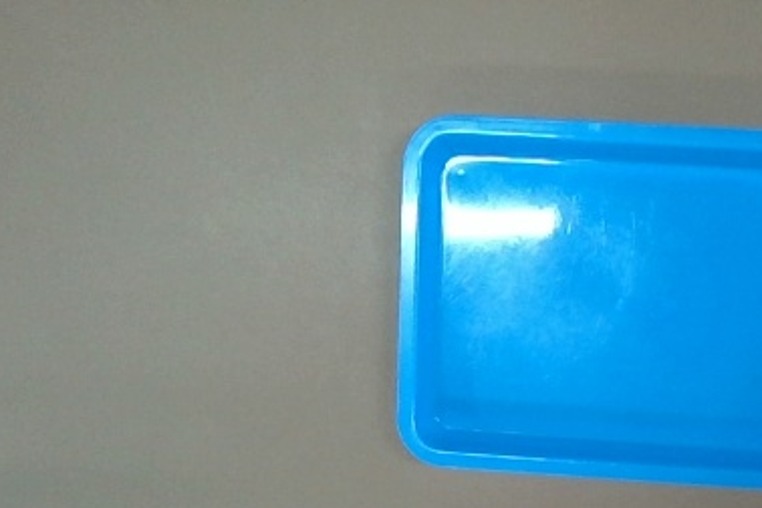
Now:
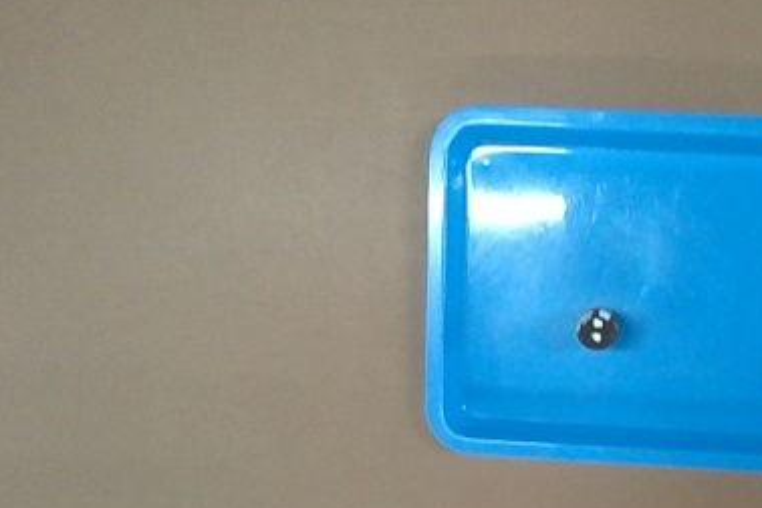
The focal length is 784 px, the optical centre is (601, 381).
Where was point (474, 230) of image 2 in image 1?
[449, 241]
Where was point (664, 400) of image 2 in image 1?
[639, 413]
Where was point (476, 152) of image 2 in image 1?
[451, 162]
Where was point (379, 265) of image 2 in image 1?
[353, 274]
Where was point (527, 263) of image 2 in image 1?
[501, 274]
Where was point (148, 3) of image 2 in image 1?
[122, 9]
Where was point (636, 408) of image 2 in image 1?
[611, 421]
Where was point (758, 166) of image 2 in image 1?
[736, 178]
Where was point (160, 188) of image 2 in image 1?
[132, 195]
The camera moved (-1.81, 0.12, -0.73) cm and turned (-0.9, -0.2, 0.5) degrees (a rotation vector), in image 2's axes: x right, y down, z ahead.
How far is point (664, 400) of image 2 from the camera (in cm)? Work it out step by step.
In image 1: (639, 413)
Lens distortion: small
With the camera's turn undone = (639, 413) rotated by (0.9, 0.2, -0.5) degrees = (642, 400)
Parallax in x = 642 − 664 = -22 px
Pixels from centre = 642 − 601 = 41 px
Depth = (focal length × move right − pixels from centre × move ahead) / parallax = (784 × (-1.81) − 41 × (-0.73)) / (-22) = (-1419.04 − (-29.93)) / (-22) = -1389.11 / (-22) = 63.1 cm
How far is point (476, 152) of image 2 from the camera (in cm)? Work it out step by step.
In image 1: (451, 162)
Lens distortion: small
With the camera's turn undone = (451, 162) rotated by (0.9, 0.2, -0.5) degrees = (451, 150)
Parallax in x = 451 − 476 = -25 px
Pixels from centre = 451 − 601 = -150 px
Depth = (focal length × move right − pixels from centre × move ahead) / parallax = (784 × (-1.81) − (-150) × (-0.73)) / (-25) = (-1419.04 − 109.5) / (-25) = -1528.54 / (-25) = 61.1 cm
